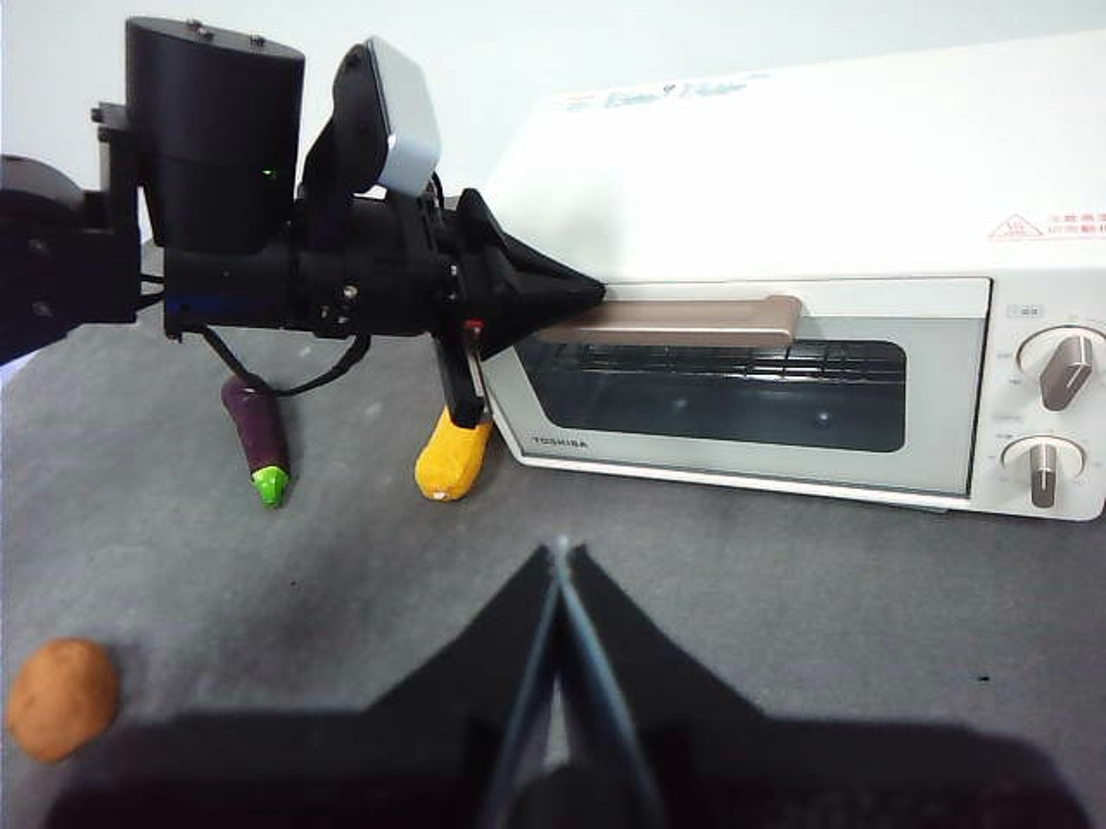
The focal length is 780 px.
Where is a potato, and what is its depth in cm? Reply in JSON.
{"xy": [66, 698], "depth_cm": 50.9}
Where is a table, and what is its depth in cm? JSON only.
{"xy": [830, 607], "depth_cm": 46.0}
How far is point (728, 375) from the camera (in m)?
0.43
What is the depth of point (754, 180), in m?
0.42
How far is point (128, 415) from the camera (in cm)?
78.9
